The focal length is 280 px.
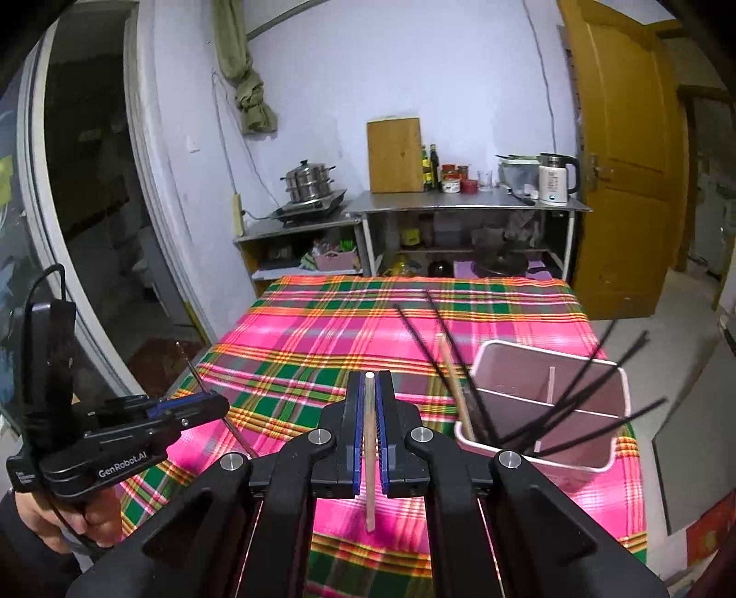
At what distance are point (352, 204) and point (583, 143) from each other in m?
1.323

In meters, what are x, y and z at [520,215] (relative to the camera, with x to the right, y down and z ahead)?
(0.844, -0.512, 1.324)

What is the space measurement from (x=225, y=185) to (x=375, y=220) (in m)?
0.839

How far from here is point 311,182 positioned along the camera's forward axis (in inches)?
52.73

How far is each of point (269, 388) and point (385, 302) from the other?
0.949 feet

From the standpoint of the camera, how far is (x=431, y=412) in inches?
13.66

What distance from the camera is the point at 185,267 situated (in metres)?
1.179

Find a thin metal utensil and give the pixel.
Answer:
[196,375]

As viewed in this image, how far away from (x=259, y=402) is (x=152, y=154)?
1.272 m

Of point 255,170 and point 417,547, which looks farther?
point 255,170

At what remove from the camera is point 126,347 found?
1883 millimetres

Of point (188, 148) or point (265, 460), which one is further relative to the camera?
point (188, 148)

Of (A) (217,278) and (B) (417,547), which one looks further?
(A) (217,278)

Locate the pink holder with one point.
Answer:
(594, 460)

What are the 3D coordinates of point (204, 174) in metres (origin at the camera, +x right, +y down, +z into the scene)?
(-0.809, -0.677, 1.141)

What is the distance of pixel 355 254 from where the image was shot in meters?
1.363

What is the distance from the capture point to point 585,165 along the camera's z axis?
3.002 feet

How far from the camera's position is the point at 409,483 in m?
0.066

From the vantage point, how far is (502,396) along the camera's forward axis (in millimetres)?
212

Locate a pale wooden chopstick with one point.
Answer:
(369, 453)
